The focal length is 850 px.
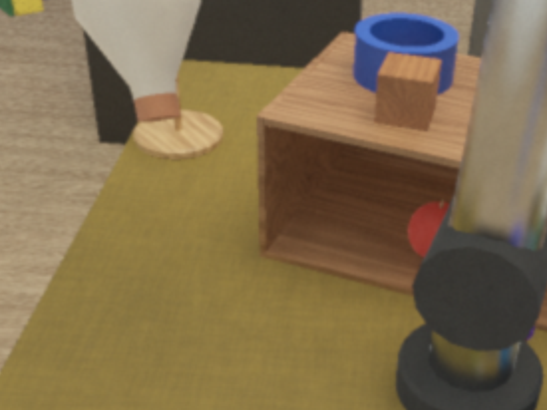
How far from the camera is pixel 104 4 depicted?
58.6 centimetres

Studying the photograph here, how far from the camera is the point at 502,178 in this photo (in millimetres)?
561

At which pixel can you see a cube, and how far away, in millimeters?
(406, 92), 758 millimeters

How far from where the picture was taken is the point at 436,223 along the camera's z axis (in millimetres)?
830

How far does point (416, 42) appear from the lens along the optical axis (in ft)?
2.91

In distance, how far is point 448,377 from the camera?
674 millimetres

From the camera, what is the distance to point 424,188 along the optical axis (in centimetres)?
98.3

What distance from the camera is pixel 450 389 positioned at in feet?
2.21

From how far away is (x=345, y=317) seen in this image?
0.80 meters
